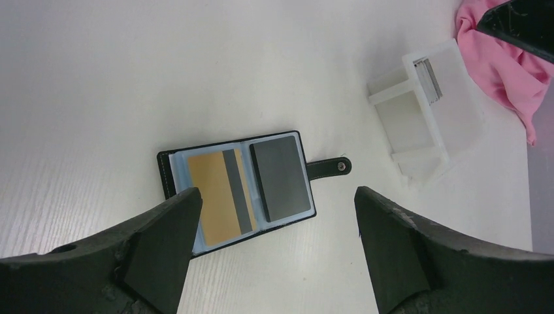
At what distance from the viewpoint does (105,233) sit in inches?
3.46

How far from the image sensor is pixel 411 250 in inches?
3.40

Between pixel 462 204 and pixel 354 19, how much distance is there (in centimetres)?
35.1

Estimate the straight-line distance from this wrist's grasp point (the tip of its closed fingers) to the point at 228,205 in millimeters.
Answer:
137

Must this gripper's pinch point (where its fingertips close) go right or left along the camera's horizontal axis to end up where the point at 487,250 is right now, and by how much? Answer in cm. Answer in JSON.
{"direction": "right", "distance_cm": 5.2}

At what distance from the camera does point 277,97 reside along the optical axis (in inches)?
13.08

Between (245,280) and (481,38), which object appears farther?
(481,38)

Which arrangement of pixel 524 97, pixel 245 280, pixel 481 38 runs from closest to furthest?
pixel 245 280, pixel 481 38, pixel 524 97

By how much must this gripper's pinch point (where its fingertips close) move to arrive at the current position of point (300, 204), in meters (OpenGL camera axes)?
(0.023, -0.033, -0.164)

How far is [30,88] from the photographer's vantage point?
226 millimetres

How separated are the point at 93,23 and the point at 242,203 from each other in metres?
0.21

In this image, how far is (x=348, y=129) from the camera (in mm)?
378

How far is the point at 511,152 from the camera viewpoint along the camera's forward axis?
0.58 meters

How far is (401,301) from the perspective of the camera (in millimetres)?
94

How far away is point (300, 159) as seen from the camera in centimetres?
32.2

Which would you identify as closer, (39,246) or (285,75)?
(39,246)

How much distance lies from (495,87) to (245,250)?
57.4cm

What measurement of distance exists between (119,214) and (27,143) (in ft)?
0.29

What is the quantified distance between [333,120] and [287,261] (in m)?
0.18

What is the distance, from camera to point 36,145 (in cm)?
22.3

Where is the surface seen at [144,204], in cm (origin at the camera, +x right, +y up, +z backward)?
(-12.4, -4.2, -25.3)

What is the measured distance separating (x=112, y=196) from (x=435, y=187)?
44.1 centimetres

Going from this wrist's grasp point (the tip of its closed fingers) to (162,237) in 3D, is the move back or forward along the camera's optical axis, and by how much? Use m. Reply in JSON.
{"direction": "back", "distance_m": 0.049}

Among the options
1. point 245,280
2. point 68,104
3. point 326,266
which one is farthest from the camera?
point 326,266

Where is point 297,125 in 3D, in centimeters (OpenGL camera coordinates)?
(1.9, 3.8, -34.0)

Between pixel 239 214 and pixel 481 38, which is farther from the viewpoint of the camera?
pixel 481 38

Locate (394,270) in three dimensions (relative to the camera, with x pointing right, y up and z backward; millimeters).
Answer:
(40, -40, -99)
